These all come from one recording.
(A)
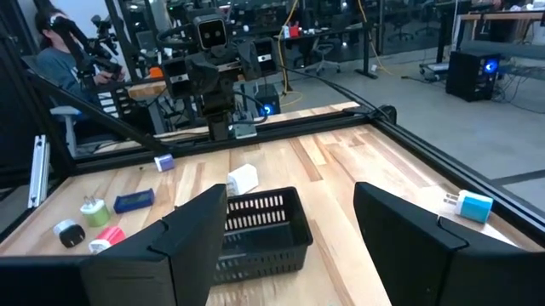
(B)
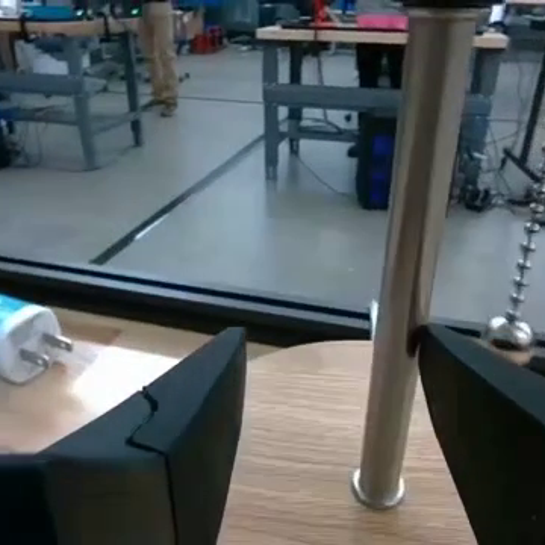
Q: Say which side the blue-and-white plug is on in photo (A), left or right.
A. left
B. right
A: B
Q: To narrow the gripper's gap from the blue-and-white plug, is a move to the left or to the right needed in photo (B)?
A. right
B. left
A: B
